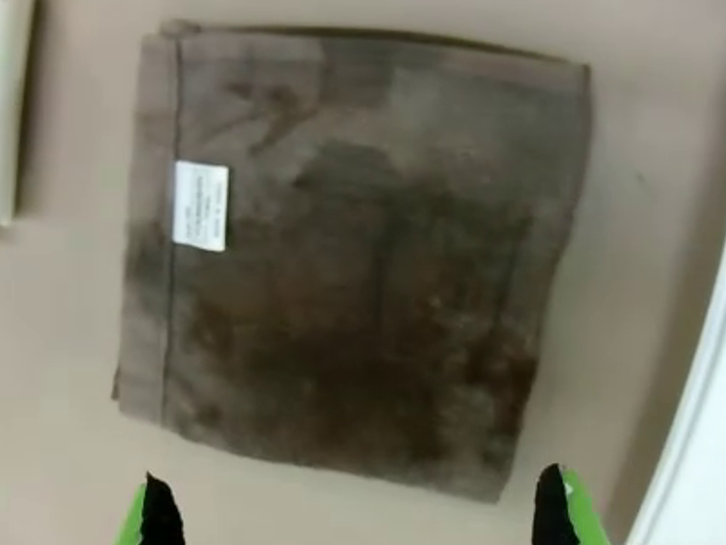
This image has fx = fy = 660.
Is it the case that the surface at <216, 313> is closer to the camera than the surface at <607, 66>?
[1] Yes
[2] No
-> 2
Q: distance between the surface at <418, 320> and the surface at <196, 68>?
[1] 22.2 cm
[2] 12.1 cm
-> 2
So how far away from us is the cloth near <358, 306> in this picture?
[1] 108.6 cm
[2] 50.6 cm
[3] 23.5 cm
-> 3
